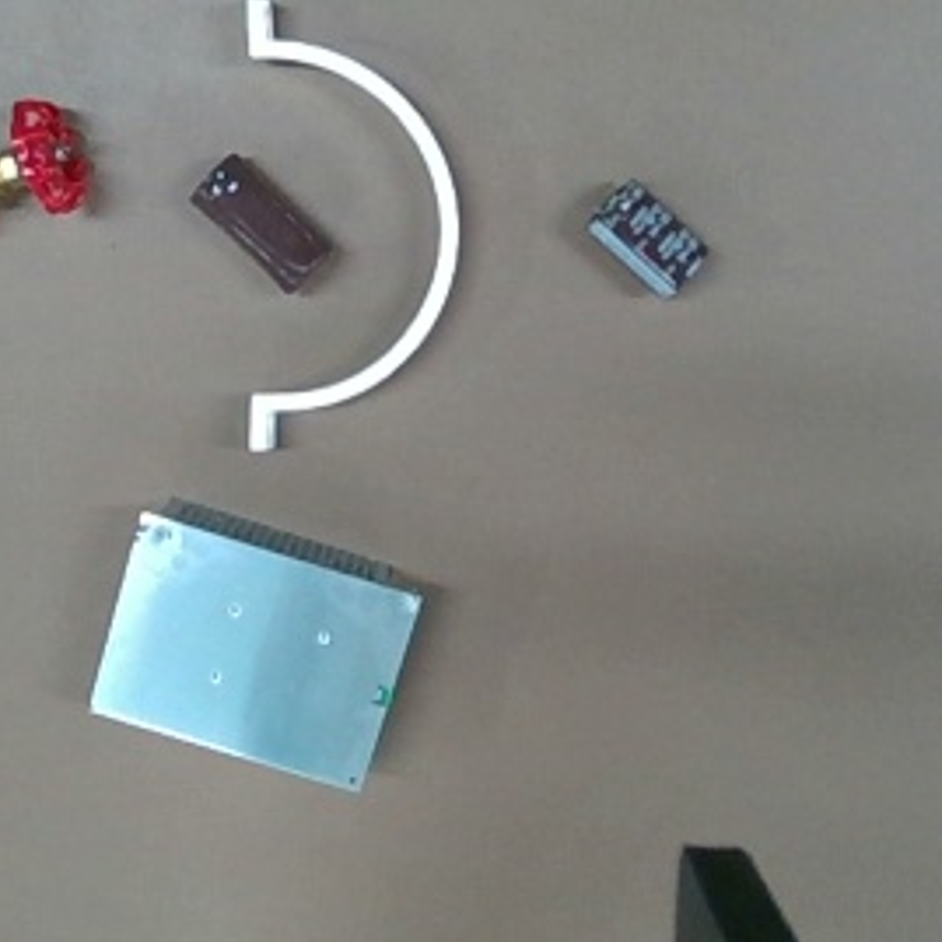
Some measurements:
Pushing it toward the image centre, which direction does the white curved strip go: left or right?
=> right
Does nudging the red-handled brass valve toward the left edge of the picture mean closing in on the white curved strip sideways?
=> no
Relative to the silver box located at (x=260, y=639), is steering to the left a move toward or away from it?
=> toward
Suppose the silver box located at (x=260, y=639) gets bumped rightward in the photo. Does that move it toward the centre?
=> yes
Which way should the red-handled brass valve slide to get farther from the centre of the photo, left or right?
=> left
